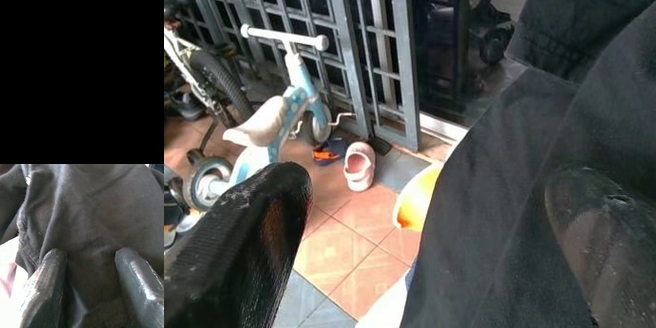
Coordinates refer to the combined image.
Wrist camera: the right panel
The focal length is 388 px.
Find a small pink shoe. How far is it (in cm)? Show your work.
Pixel: (356, 164)
Opposite edges: (359, 142), (359, 191)
Apparent size = 191 - 142 = 49 px
True size ≈ 15.6 cm
Depth = focal length × true size / apparent size = 388 × 15.6 / 49 = 123.5 cm
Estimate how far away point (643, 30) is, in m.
0.11
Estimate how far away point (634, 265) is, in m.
0.07
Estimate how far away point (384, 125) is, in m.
1.24
